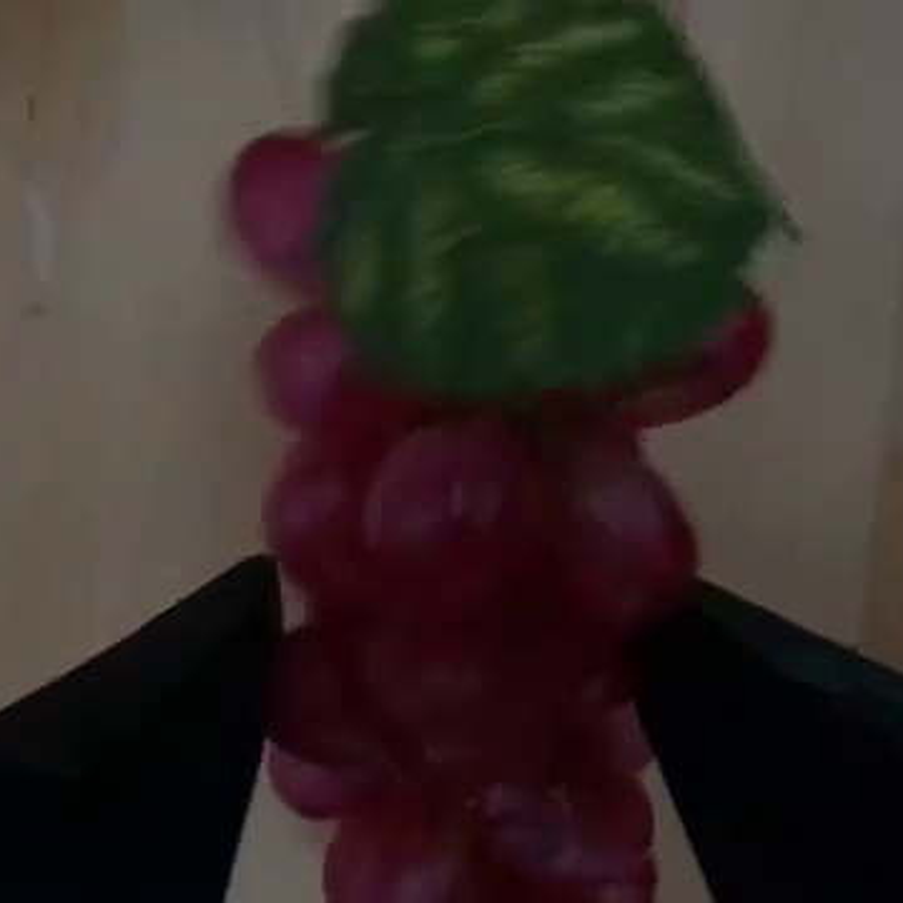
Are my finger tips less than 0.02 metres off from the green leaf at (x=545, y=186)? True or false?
False.
